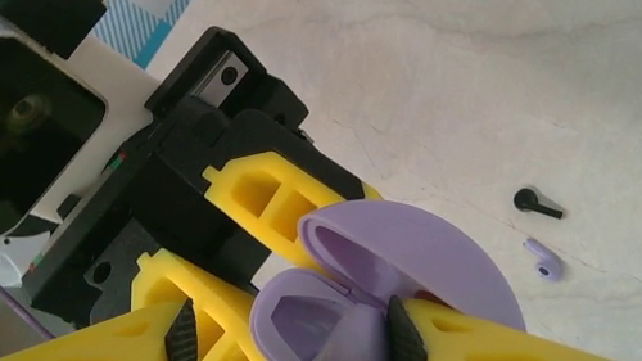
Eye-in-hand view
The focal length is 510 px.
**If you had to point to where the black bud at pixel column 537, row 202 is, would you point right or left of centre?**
right

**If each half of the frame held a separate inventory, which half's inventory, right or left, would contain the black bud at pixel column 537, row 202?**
right

